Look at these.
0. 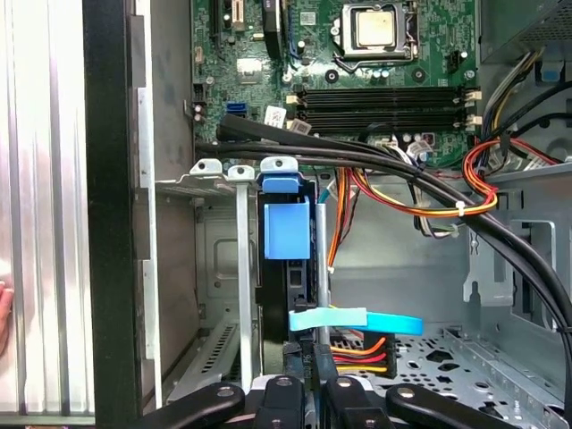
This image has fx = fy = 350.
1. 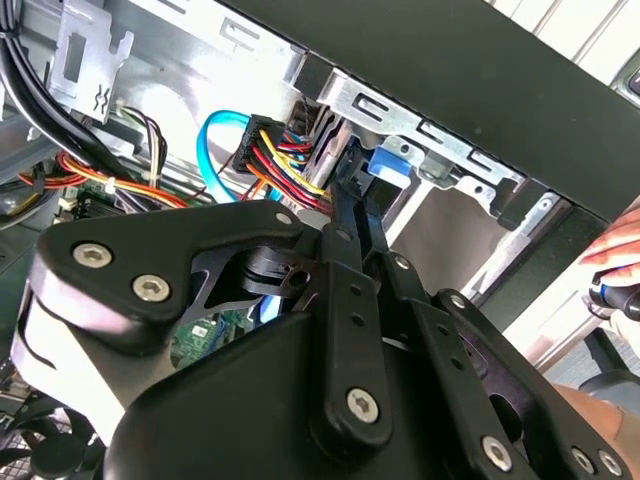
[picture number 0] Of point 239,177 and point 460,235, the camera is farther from point 460,235.
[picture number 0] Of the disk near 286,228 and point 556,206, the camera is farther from point 556,206.
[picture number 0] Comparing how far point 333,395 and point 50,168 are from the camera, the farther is point 50,168.
